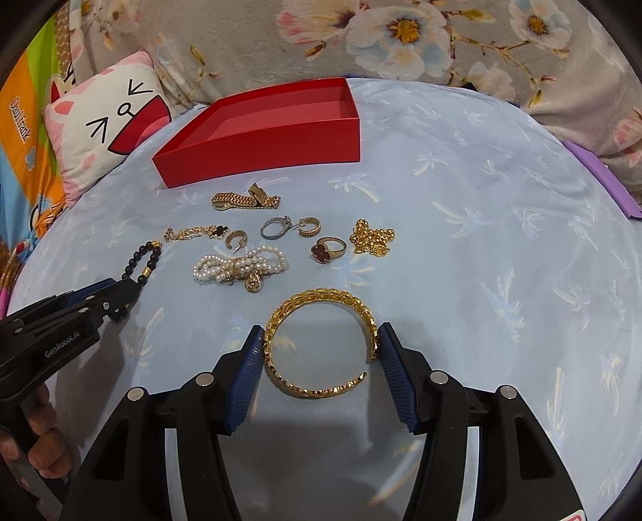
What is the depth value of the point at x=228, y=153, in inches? about 9.0 in
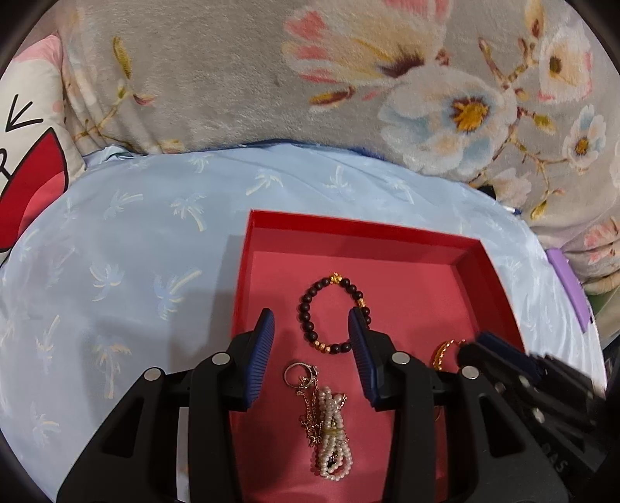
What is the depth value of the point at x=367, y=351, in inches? about 3.3 in
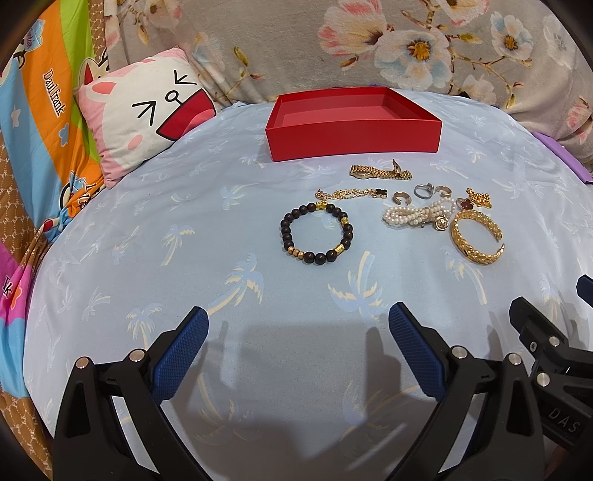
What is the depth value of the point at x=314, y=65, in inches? about 18.8 in
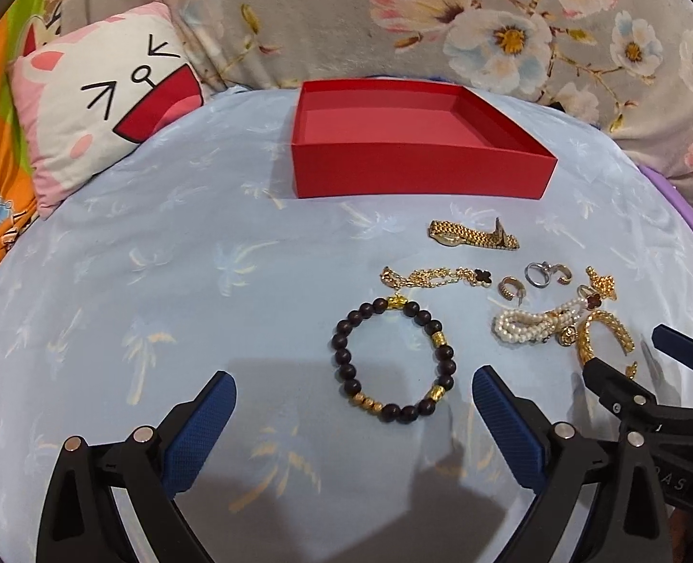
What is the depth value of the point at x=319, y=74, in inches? about 18.5 in
